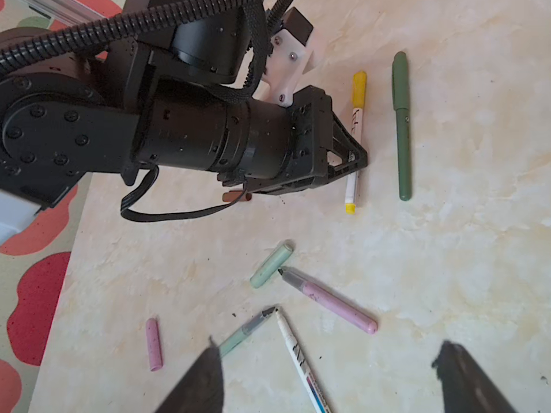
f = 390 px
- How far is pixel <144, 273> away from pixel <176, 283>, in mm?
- 83 mm.
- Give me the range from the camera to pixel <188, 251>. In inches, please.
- 21.3 in.
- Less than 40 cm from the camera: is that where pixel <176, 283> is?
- No.
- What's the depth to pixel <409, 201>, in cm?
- 32.9 cm.
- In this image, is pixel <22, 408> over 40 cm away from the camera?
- Yes.
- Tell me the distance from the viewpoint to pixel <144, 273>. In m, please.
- 0.602 m.
